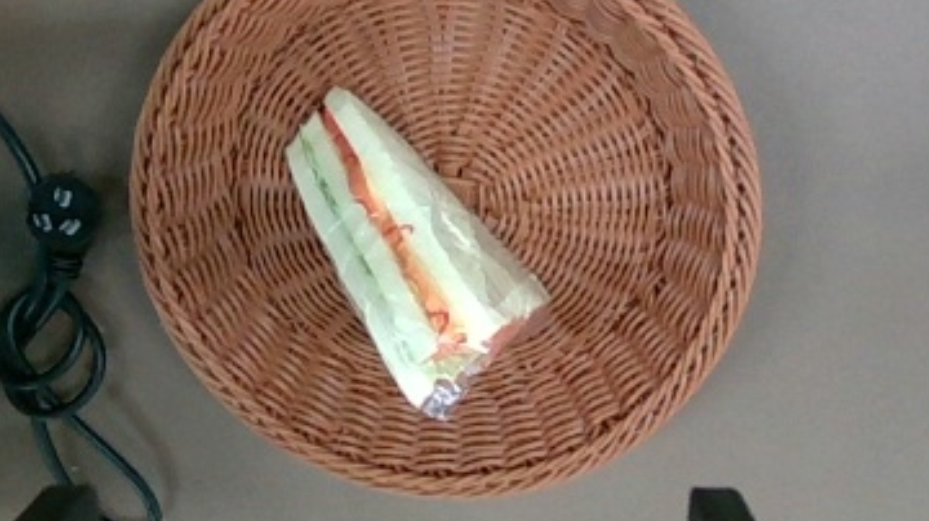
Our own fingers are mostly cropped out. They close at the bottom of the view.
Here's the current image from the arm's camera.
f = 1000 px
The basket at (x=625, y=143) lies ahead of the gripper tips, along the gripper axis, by 33 centimeters.
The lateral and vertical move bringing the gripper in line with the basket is 9 centimeters to the right and 2 centimeters up.
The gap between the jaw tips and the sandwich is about 26 centimeters.
